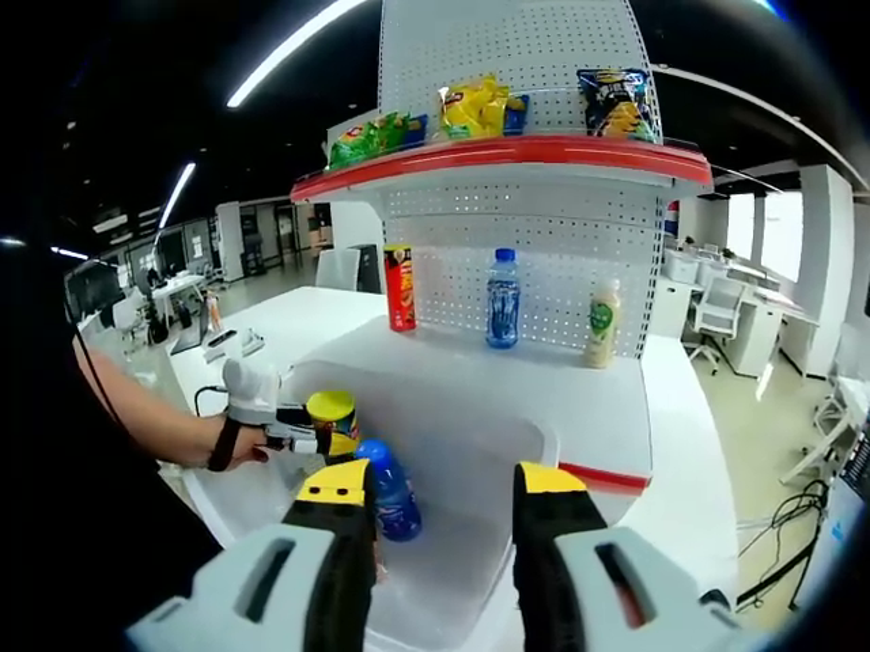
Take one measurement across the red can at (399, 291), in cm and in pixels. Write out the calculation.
Real size ≈ 20.9 cm
Endpoints: (396, 245), (402, 331)
Size in the image = sqrt((402 - 396)^2 + (331 - 245)^2) = 86 px
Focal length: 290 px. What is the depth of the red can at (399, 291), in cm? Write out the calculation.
Depth = focal length * real size / size in the image = 290 * 20.9 / 86 = 70.5 cm
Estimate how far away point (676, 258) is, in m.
1.771
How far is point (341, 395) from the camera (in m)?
0.381
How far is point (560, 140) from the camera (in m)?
0.242
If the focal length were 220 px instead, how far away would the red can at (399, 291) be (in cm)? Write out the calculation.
Depth = focal length * real size / size in the image = 220 * 20.9 / 86 = 53.5 cm
